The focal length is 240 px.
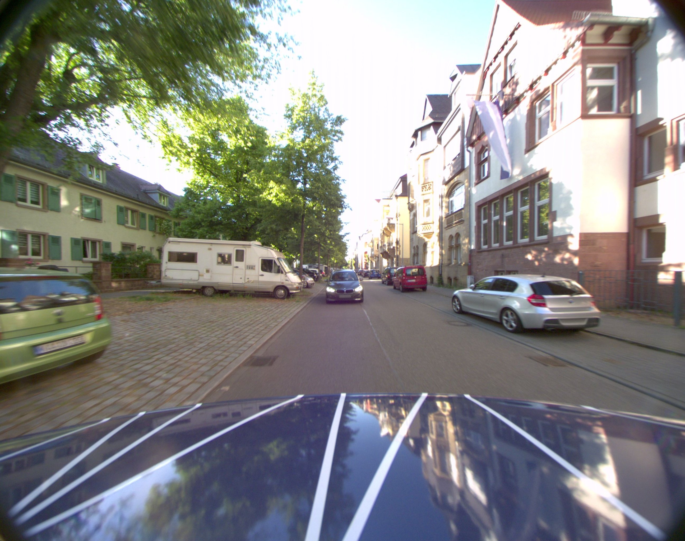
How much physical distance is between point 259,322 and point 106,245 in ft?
54.5

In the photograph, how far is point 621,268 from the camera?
7.94 m

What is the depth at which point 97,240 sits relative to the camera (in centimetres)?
1588

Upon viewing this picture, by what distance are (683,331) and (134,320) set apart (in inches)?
556

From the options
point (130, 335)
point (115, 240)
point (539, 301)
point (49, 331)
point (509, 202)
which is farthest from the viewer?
point (115, 240)

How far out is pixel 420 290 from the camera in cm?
1802

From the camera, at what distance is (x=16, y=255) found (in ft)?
38.8

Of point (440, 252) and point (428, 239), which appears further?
point (428, 239)

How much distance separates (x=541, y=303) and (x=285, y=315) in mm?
7614

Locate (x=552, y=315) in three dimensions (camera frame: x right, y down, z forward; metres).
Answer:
(4.48, 0.90, 5.16)

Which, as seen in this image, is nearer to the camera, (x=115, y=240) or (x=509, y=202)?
(x=509, y=202)

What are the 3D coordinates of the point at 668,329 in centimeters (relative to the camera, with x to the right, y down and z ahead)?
(776, 133, 575)

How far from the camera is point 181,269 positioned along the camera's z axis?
11835 mm

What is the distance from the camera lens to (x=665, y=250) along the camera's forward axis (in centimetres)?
701

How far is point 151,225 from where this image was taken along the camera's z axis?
796 inches

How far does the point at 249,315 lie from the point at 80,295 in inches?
201

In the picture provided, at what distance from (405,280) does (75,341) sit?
15.1m

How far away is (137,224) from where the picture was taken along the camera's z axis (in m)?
19.0

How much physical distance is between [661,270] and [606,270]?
1.10m

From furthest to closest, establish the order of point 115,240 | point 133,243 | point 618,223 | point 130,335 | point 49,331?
point 133,243
point 115,240
point 618,223
point 130,335
point 49,331

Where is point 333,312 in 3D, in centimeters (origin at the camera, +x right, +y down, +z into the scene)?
(-41, 156, 953)

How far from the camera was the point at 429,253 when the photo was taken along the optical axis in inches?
836

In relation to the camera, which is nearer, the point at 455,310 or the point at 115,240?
the point at 455,310
